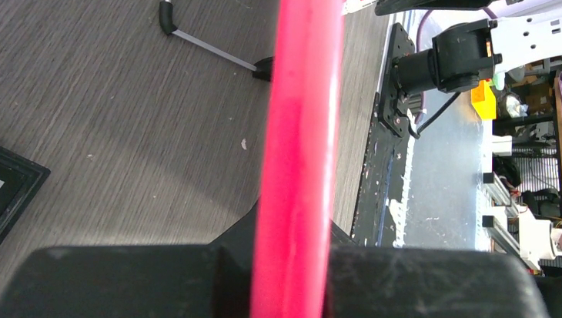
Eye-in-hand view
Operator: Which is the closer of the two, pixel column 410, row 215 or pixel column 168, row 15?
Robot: pixel column 168, row 15
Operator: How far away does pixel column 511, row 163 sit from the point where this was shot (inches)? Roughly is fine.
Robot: approx. 143 inches
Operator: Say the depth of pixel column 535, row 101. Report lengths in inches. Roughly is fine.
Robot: approx. 126 inches
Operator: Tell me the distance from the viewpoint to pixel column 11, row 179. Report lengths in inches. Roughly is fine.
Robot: approx. 7 inches
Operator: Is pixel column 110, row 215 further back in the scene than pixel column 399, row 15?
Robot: no
